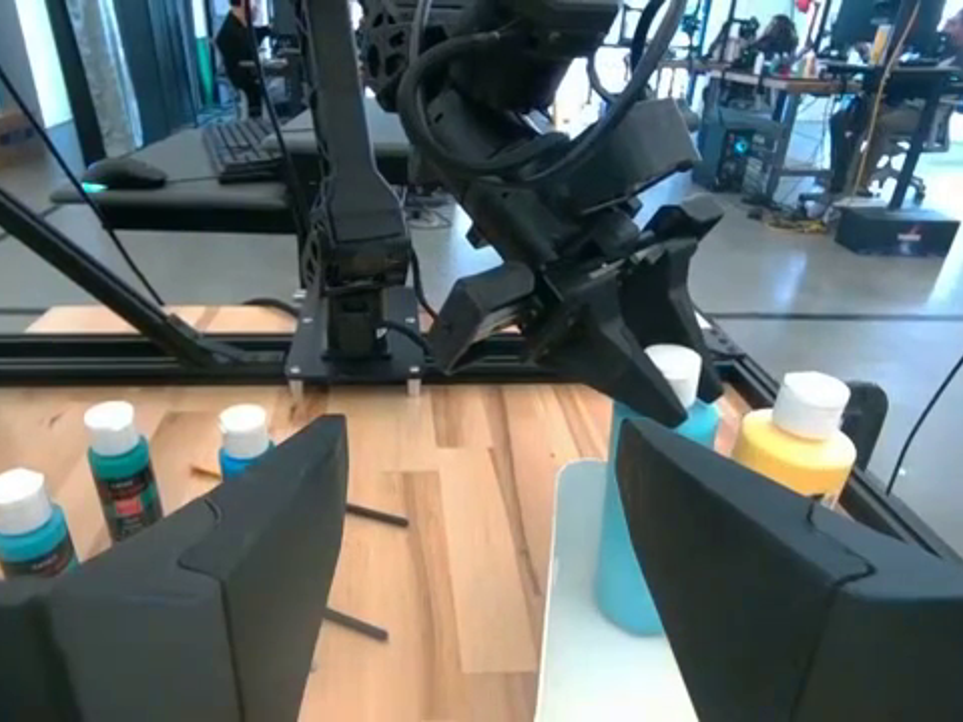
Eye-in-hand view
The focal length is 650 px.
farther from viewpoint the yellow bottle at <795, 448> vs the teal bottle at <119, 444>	The teal bottle
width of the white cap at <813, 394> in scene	2.7 centimetres
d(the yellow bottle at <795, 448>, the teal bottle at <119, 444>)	35.5 centimetres
